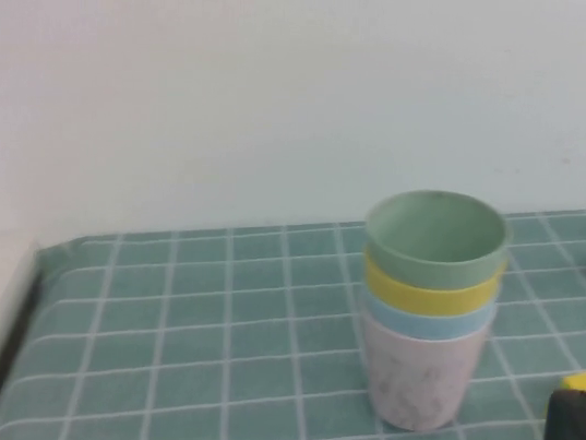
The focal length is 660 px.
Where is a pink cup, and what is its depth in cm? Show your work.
Location: (418, 377)
Edge pixels: (368, 369), (470, 376)
Span in pixels = √((470 − 368)² + (376 − 369)²) = 102 px
True span ≈ 6.2 cm
Depth = focal length × true span / span in pixels = 660 × 6.2 / 102 = 40.1 cm
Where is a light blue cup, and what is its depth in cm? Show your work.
Location: (418, 326)
Edge pixels: (368, 310), (486, 322)
Span in pixels = √((486 − 368)² + (322 − 310)²) = 119 px
True span ≈ 6.7 cm
Depth = focal length × true span / span in pixels = 660 × 6.7 / 119 = 37.2 cm
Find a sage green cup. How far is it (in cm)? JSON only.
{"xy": [432, 239], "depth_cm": 41.2}
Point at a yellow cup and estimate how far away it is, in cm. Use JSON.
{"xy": [437, 302], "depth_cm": 35.1}
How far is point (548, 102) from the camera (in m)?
0.62
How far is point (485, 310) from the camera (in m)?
0.37
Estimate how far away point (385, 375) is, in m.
0.40
